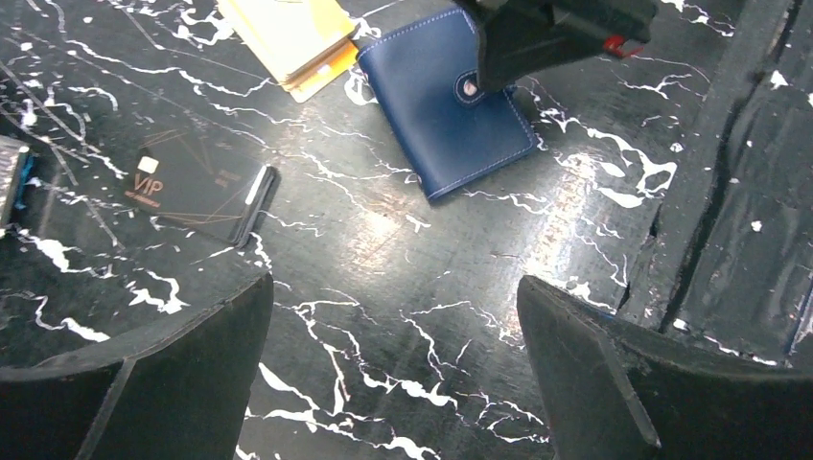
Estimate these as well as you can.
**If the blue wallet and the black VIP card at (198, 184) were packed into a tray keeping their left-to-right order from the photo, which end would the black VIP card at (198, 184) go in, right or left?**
Left

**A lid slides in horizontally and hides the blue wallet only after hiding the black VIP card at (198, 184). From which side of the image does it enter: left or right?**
Left

